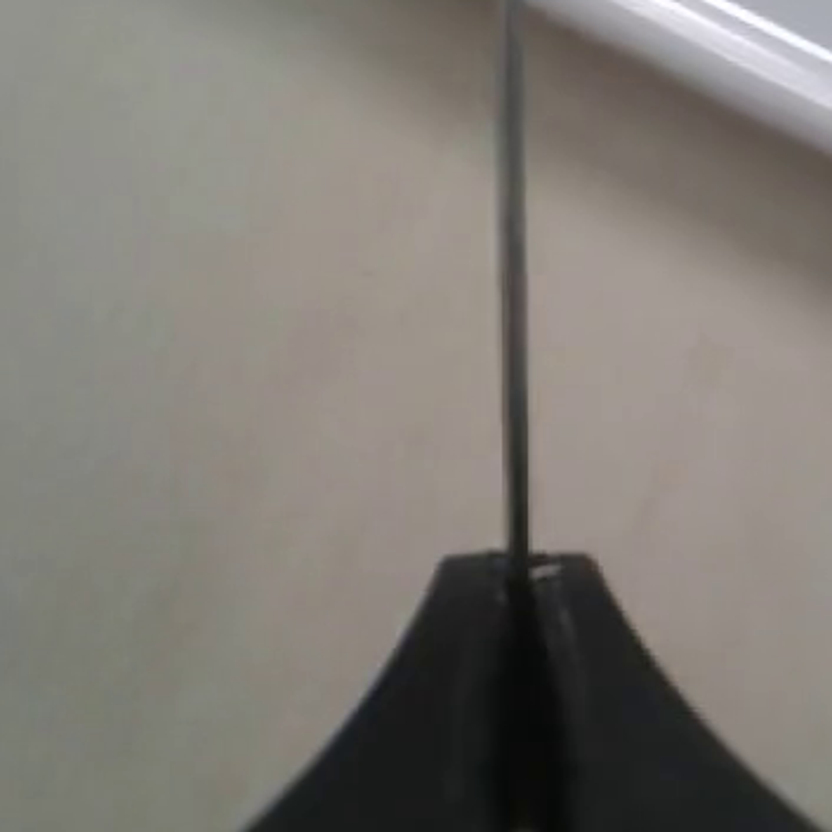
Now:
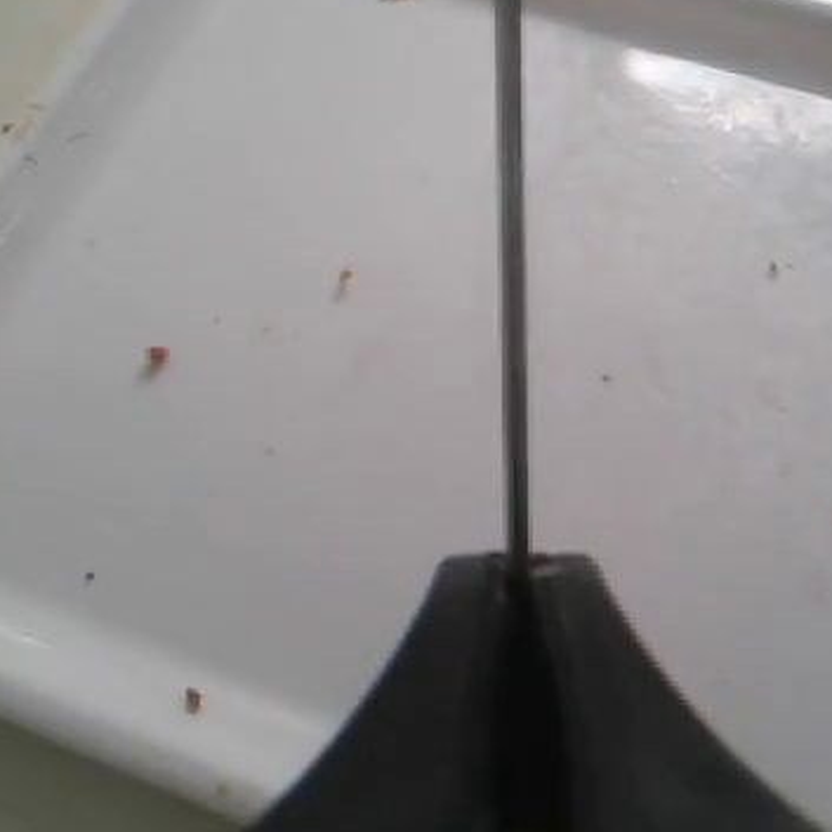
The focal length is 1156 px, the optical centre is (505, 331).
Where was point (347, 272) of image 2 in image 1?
out of view
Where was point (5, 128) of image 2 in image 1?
out of view
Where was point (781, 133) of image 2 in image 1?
out of view
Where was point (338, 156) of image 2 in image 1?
out of view
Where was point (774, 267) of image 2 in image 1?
out of view
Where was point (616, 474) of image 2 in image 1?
out of view
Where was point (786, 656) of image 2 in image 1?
out of view
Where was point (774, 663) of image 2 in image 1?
out of view
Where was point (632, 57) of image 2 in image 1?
out of view
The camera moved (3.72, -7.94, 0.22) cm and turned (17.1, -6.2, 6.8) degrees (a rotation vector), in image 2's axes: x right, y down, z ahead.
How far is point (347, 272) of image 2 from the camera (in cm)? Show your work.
In image 1: out of view, so can't triangulate
Depth: about 23.1 cm
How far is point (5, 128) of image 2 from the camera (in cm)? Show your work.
In image 1: out of view, so can't triangulate
Depth: about 25.4 cm
